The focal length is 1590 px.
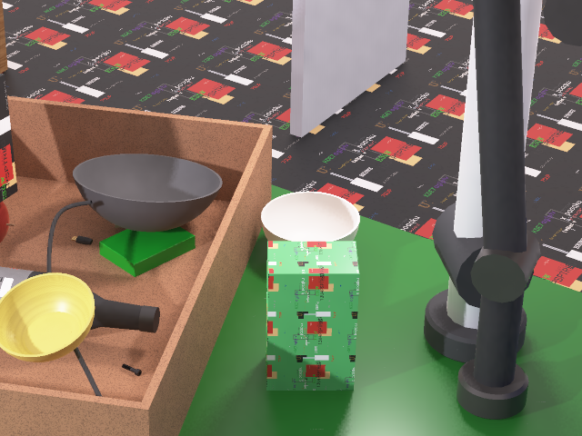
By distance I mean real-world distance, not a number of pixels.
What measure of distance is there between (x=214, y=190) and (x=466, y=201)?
39.9 centimetres

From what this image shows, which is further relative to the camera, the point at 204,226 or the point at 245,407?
the point at 204,226

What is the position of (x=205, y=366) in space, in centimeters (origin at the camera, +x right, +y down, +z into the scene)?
(-9.7, 17.0, 181.8)

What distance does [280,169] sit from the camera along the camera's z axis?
3782 millimetres

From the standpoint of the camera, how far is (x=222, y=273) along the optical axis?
6.065 feet

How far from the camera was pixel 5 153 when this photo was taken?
6.375 ft

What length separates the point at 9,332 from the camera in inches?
67.35

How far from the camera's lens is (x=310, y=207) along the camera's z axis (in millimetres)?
2055

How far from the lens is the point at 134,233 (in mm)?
2013

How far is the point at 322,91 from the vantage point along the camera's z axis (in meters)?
3.927

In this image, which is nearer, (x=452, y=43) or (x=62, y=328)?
(x=62, y=328)

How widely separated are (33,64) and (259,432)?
2672 mm

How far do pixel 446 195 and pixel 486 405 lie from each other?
6.502 feet

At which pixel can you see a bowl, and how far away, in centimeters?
(310, 218), 205.6 centimeters

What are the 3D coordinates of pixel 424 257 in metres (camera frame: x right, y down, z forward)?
(0.169, 0.050, 2.022)

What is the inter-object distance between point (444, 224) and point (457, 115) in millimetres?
2237

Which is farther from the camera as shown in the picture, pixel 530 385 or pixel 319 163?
pixel 319 163

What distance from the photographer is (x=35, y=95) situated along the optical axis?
4077mm
